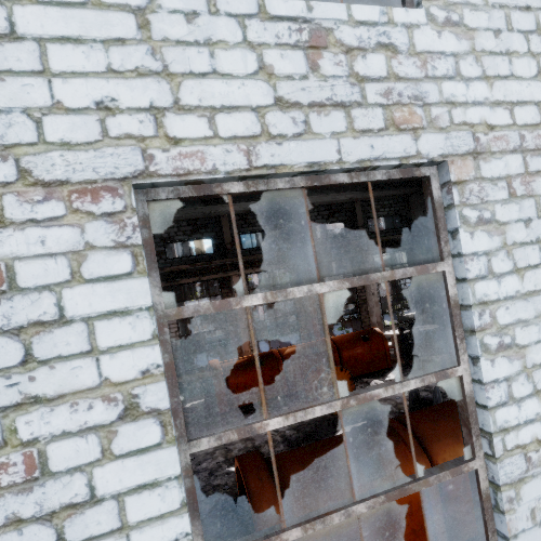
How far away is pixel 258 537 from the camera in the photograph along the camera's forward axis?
9.30ft

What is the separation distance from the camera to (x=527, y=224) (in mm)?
3622

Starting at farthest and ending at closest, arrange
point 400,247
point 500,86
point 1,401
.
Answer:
point 400,247, point 500,86, point 1,401

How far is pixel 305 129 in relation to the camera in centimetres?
304

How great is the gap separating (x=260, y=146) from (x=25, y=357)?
233cm

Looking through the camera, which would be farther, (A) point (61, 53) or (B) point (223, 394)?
(B) point (223, 394)

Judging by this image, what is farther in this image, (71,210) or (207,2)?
(207,2)

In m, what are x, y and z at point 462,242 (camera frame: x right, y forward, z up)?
(1.88, 3.38, 0.26)

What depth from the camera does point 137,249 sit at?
8.51ft

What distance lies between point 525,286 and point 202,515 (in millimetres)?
9168

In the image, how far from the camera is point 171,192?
2.84m

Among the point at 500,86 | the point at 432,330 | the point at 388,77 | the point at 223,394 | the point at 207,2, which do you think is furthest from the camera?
the point at 432,330

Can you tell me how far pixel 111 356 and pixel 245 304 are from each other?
1.08 m

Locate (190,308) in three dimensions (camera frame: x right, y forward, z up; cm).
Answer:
(-64, 280, -32)

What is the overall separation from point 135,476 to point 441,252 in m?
3.35

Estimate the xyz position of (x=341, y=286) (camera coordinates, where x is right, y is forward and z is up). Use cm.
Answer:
(65, 316, -15)

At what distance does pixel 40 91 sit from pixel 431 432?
26.5 feet

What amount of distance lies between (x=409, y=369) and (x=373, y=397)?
54.0 ft

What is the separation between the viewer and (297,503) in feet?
19.1

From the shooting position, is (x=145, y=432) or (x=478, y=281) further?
(x=478, y=281)

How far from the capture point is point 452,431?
22.9ft

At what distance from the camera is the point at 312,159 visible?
3030 mm

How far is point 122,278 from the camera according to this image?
8.36ft
